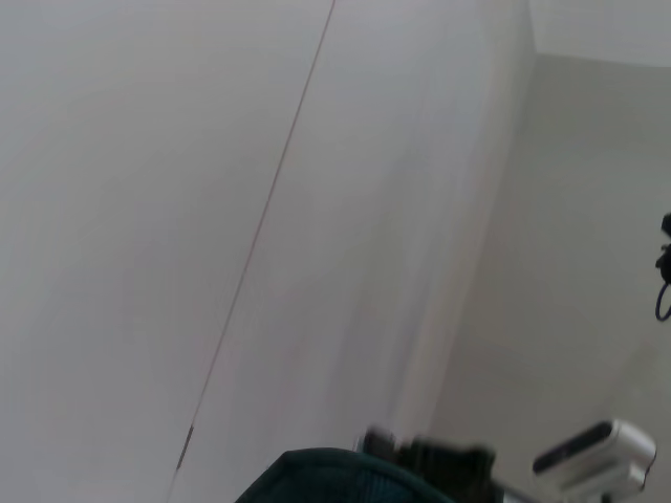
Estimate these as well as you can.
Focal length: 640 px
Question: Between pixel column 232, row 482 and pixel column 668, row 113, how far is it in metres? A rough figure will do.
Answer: 1.5m

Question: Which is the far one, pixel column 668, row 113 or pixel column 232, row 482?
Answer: pixel column 668, row 113

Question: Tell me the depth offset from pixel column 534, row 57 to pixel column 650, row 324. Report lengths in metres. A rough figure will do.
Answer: -0.2m

